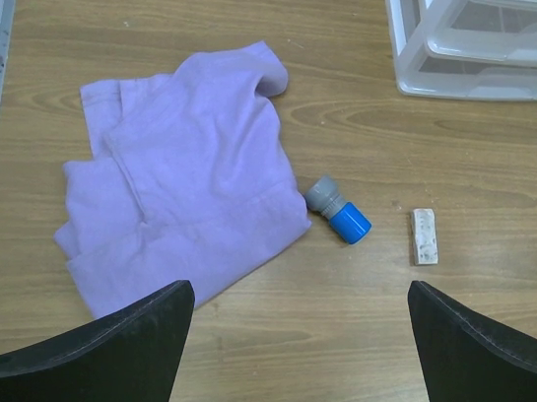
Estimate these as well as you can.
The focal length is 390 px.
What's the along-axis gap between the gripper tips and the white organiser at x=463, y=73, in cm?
29.0cm
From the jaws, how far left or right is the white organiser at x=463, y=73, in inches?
6.0in to the right
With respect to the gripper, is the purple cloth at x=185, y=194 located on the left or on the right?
left
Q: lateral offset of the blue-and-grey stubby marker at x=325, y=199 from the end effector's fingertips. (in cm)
1.5cm to the right
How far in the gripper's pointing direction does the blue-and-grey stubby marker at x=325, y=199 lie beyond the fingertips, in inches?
6.5in
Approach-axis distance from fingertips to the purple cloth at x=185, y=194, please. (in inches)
6.0in
